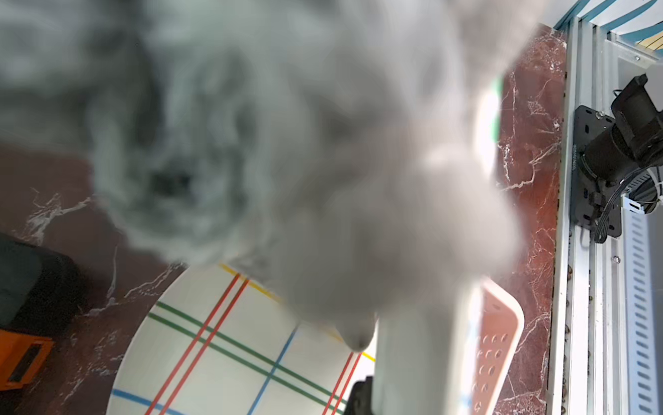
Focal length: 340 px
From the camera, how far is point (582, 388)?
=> ~338 mm
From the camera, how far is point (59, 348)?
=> ~332 mm
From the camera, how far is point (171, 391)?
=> ~250 mm
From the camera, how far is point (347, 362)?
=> ~301 mm
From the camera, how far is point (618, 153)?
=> ~380 mm
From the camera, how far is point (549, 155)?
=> ~454 mm
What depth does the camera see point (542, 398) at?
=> ~335 mm
